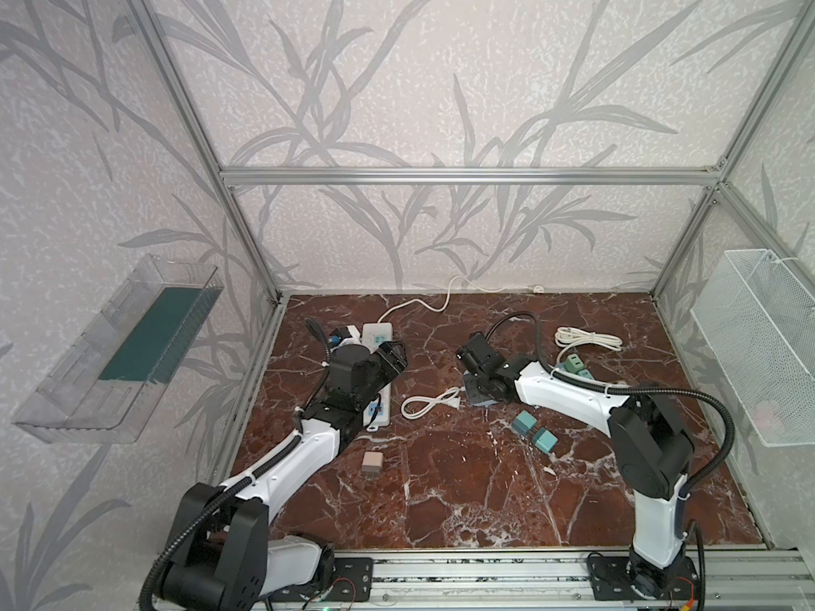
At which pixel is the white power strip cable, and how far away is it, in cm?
(537, 289), 125.8 cm
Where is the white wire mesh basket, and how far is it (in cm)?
(795, 389), 77.3 cm
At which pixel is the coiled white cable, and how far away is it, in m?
(564, 337), 1.112 m
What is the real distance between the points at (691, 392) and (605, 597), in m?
0.483
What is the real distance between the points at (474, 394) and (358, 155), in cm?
62.1
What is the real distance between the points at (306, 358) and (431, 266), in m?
0.450
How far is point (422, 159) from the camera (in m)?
0.963
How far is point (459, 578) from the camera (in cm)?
76.9
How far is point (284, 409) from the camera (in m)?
0.995
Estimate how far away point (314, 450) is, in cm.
56.4
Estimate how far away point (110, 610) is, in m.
0.683
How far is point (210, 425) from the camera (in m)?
0.970
